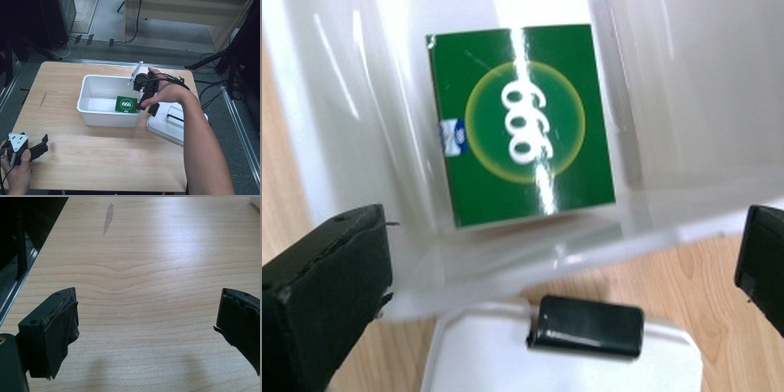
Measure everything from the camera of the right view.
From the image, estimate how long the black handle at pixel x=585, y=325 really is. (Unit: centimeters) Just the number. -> 6.4
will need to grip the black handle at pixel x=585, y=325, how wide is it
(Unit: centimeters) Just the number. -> 3.0
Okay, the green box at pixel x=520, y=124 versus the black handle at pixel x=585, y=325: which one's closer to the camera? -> green box
